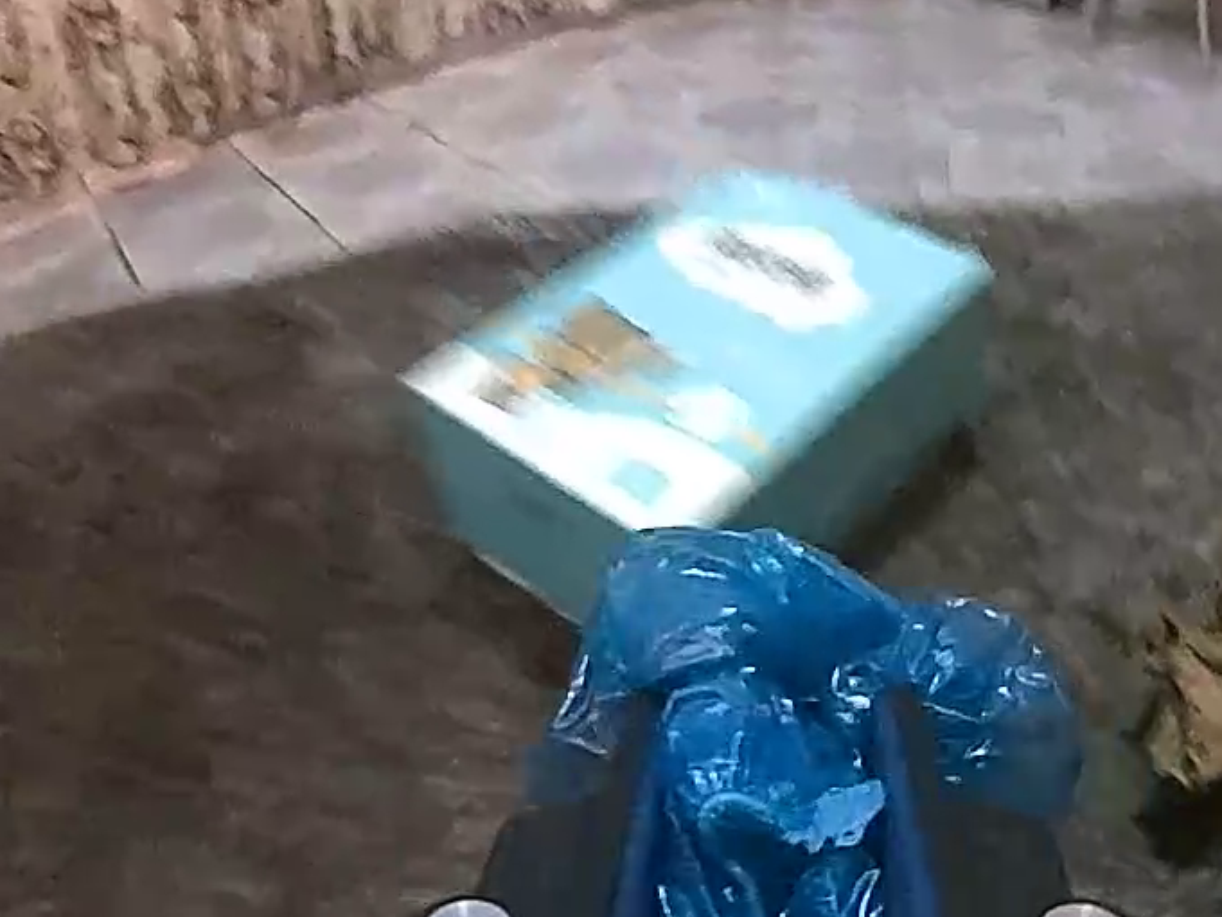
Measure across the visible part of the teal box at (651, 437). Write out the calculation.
True size ≈ 12.8 cm
Opposite edges: (467, 547), (967, 249)
Size in pixels = √((967 - 467)² + (547 - 249)²) = 582 px
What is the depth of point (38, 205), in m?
1.77
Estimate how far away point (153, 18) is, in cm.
174.5
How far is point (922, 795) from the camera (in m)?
0.09
